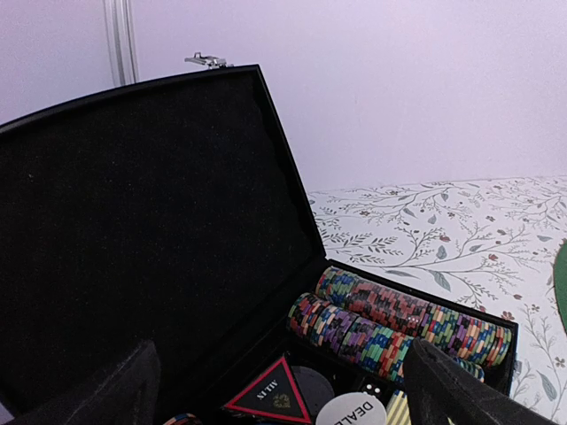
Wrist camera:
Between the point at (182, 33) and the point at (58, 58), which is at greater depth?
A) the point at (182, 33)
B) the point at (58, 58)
A
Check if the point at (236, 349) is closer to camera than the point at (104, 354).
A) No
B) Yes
A
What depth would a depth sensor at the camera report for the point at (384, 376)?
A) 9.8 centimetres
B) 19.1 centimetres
B
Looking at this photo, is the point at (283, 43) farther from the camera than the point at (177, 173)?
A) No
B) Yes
B
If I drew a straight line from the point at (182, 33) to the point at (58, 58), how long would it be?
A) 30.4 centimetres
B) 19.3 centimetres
B
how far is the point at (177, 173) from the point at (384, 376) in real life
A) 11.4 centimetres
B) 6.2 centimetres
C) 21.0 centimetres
C
